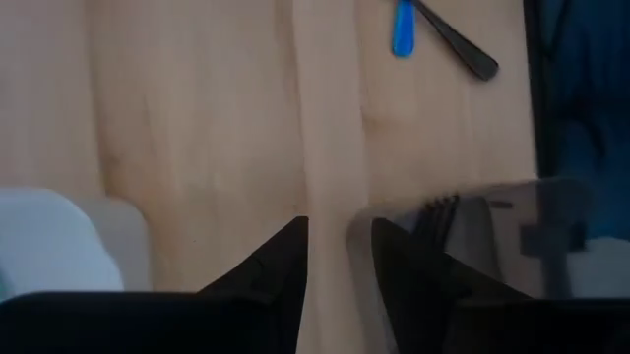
Operator: Is the dark utensil near (477, 60) beyond where the jaws end up after a 9 cm advance along their pointing direction?
Robot: Yes
Operator: Am I supposed to move up or down in my camera frame to point at the dark utensil near (477, 60)?
Robot: Up
Operator: How should I move, left or right, to get my gripper in line with the dark utensil near (477, 60)?
Robot: Right
